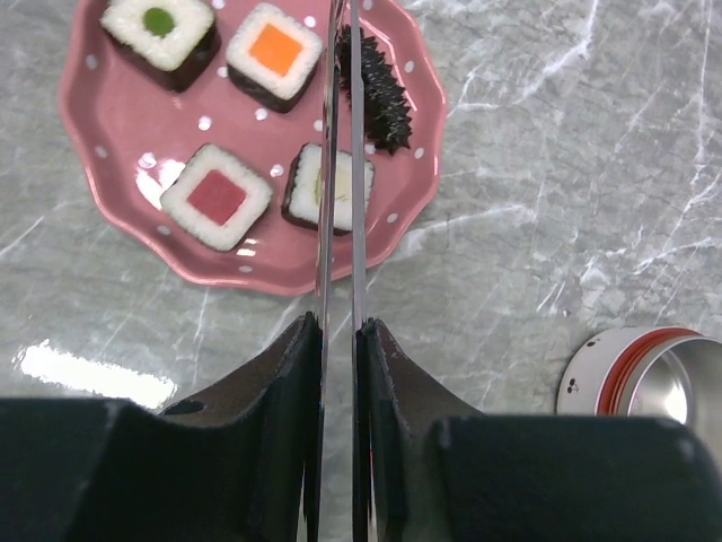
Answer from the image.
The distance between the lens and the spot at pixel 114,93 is 21.9 cm.
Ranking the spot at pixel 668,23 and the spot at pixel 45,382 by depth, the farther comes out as the spot at pixel 668,23.
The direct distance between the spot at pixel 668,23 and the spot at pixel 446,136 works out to 21.6 cm.
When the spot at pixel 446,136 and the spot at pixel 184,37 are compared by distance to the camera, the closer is the spot at pixel 184,37.
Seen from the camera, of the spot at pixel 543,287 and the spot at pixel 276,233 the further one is the spot at pixel 543,287.
